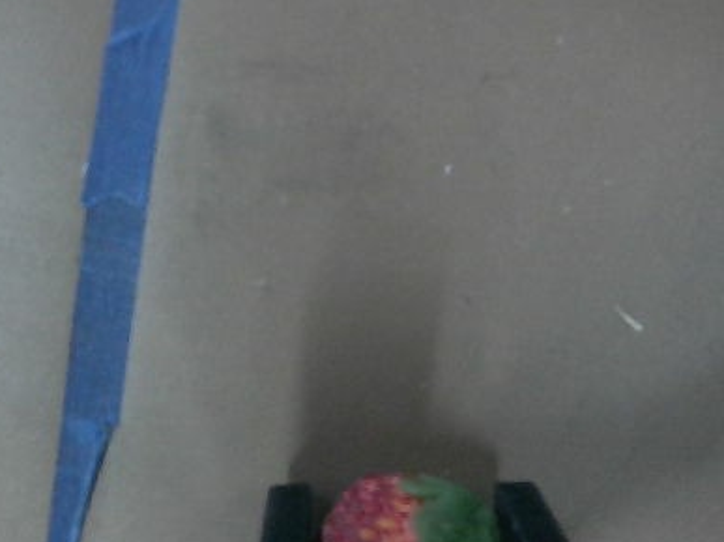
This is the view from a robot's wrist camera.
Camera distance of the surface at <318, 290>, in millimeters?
148 mm

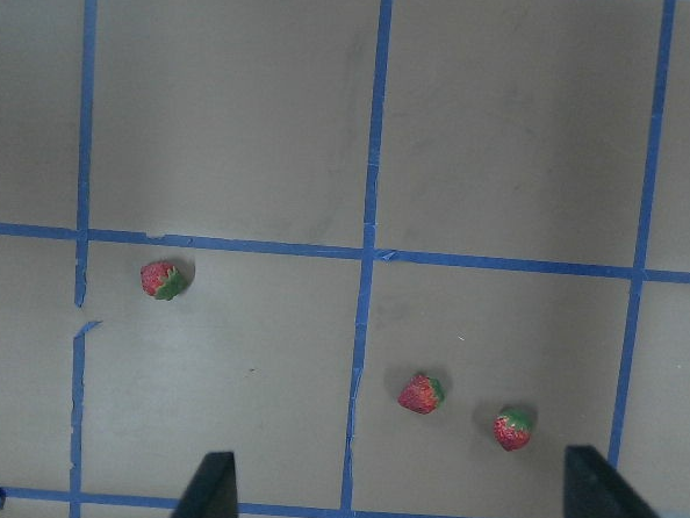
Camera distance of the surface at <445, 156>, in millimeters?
458 mm

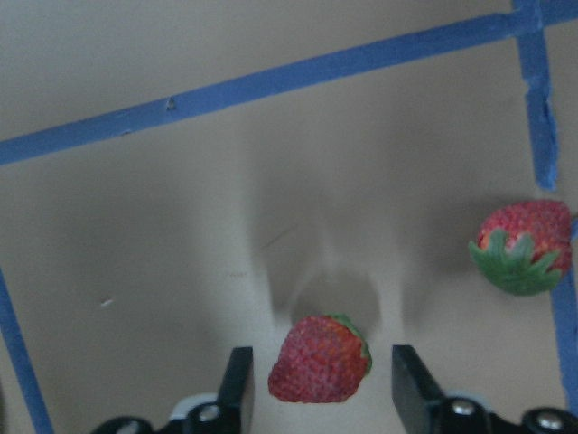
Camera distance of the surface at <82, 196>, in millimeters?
175 mm

